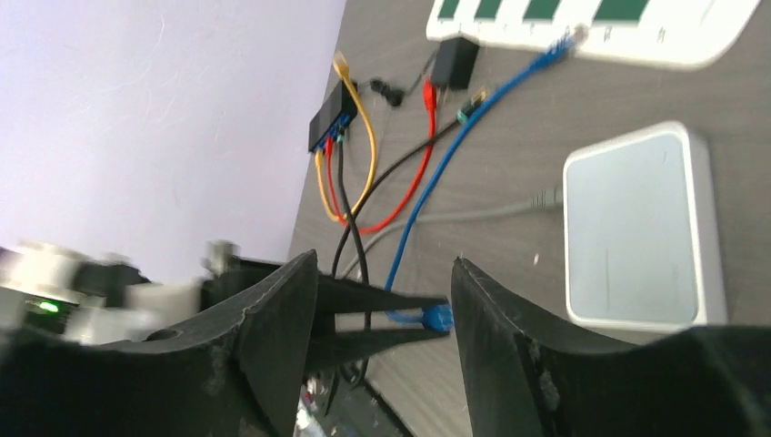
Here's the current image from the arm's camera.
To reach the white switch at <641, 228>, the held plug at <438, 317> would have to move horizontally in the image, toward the right.
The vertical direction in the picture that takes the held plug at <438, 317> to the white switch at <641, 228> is up.
